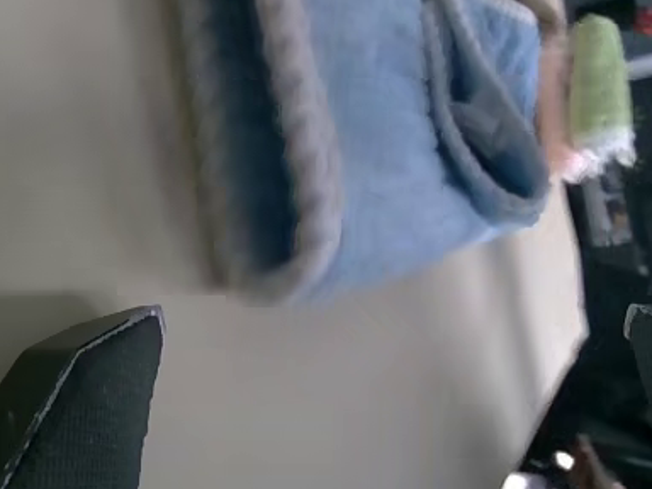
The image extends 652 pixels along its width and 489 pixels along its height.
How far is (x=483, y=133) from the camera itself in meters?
0.257

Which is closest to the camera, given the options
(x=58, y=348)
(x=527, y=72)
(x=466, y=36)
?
(x=58, y=348)

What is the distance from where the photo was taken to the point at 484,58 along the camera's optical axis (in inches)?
10.15

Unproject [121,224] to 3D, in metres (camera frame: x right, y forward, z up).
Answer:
(-0.031, 0.102, 0.003)

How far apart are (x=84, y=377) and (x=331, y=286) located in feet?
0.229

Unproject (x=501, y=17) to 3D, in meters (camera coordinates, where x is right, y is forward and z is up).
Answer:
(0.078, 0.301, 0.101)

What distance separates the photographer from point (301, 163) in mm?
117

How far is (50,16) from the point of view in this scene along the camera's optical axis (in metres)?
0.095

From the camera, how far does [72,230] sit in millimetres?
93

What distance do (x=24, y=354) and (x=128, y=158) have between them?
0.124 feet

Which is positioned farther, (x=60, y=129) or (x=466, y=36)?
(x=466, y=36)

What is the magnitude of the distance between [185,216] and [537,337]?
36.5 cm

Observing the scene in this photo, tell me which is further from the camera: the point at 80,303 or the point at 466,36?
the point at 466,36

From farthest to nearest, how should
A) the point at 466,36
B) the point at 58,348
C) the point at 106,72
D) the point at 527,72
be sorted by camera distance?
the point at 527,72, the point at 466,36, the point at 106,72, the point at 58,348

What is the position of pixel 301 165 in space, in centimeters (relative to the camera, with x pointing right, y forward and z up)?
(-0.4, 11.7, 1.4)

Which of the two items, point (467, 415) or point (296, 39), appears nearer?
point (296, 39)

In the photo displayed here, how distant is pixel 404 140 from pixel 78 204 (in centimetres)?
12.2

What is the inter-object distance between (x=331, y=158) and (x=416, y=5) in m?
0.141

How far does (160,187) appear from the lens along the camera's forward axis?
0.364ft

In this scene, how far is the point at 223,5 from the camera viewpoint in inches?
4.81

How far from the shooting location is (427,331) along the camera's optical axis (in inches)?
9.11

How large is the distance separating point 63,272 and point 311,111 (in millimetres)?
51

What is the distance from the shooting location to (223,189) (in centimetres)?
12.0
